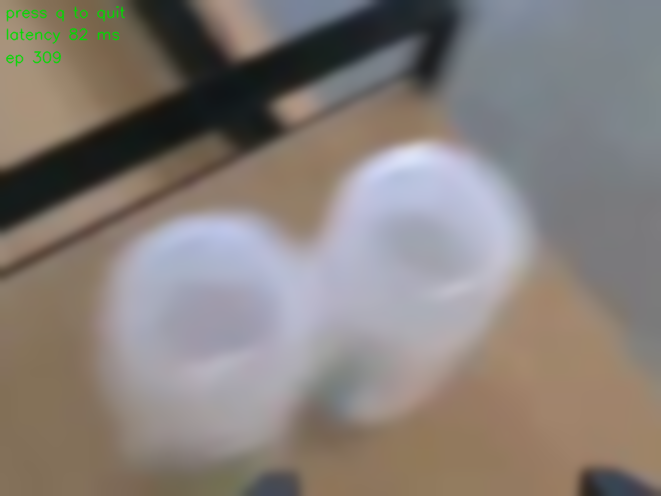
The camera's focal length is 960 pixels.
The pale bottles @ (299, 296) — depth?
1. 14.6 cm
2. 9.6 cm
1
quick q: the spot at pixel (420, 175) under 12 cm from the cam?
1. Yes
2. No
2
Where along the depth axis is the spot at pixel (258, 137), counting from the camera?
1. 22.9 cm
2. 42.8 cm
1
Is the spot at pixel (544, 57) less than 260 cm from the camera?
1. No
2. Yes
2
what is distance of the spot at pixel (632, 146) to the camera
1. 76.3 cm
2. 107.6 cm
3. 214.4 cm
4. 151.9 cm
4
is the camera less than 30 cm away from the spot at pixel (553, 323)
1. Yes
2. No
1
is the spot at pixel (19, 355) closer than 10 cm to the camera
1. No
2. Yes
1
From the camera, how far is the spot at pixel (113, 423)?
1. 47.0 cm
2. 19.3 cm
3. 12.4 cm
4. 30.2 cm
2
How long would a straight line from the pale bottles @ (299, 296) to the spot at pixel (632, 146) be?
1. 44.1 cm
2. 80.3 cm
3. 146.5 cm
3
